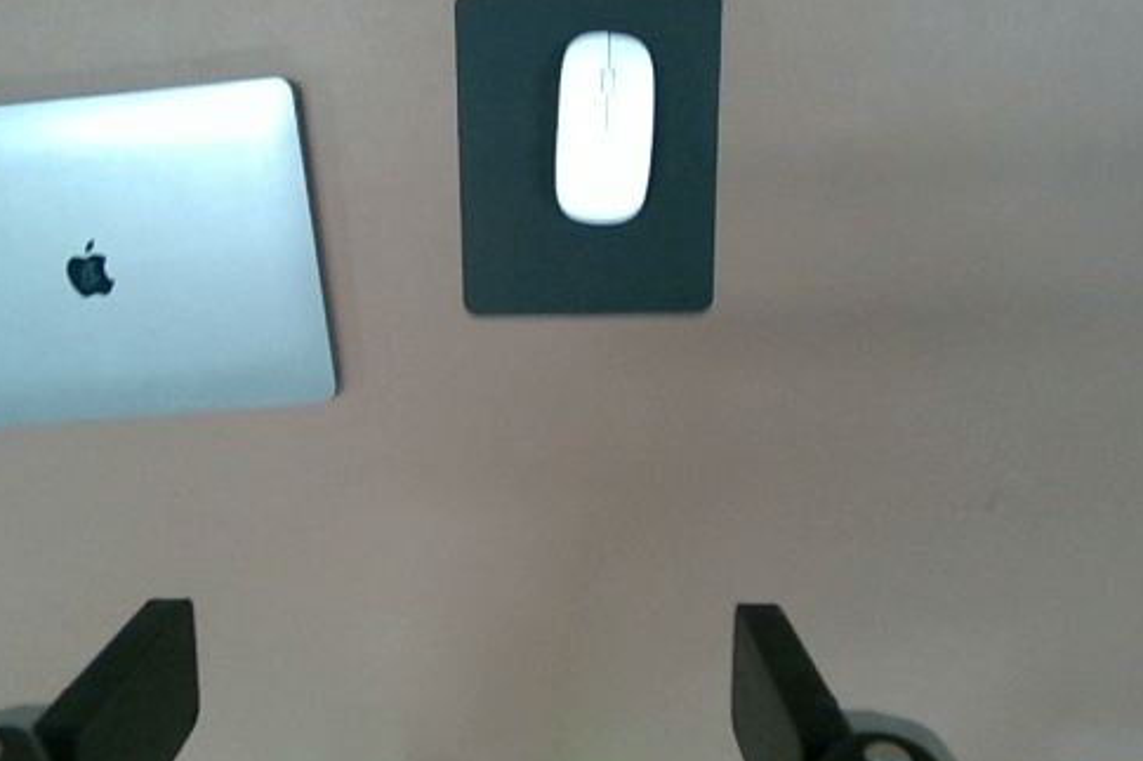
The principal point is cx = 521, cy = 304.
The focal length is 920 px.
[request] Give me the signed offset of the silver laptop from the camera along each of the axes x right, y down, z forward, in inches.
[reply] -11.5, -1.2, 23.5
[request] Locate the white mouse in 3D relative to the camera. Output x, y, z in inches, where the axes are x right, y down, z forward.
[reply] 2.0, -4.5, 21.7
